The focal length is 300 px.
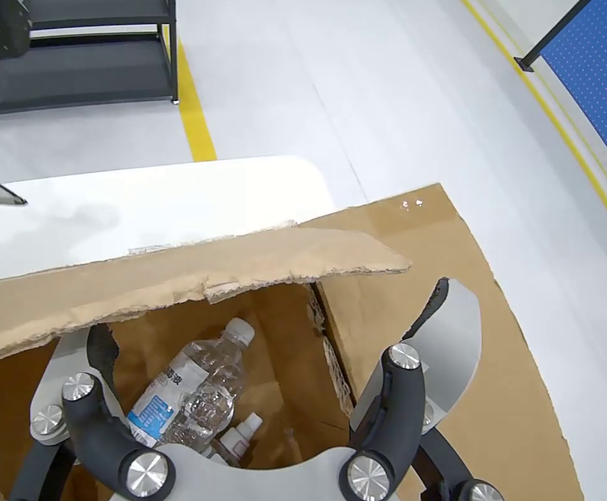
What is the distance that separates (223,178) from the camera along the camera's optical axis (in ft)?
1.325

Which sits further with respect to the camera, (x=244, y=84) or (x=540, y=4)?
(x=540, y=4)

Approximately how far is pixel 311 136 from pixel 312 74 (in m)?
0.399

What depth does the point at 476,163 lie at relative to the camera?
166.9 centimetres

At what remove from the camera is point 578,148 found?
209.7cm

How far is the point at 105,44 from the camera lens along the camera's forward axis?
1209 millimetres

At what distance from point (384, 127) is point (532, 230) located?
0.922 metres

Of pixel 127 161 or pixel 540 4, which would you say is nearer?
pixel 127 161

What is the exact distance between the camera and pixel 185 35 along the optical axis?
1394 mm

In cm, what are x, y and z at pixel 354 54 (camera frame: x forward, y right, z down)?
(170.1, 26.1, -104.7)

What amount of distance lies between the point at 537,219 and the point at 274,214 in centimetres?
177.0

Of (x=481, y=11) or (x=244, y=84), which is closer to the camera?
(x=244, y=84)

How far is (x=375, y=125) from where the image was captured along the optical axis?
1.527 meters

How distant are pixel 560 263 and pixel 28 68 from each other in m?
2.528

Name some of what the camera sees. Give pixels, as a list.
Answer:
- small white bottle (246,432)
- clear bottle (197,380)

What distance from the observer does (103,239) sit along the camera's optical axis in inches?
12.71

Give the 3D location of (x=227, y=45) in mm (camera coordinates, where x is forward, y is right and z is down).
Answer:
(1445, -372, -973)

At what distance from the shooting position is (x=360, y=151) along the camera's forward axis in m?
1.430
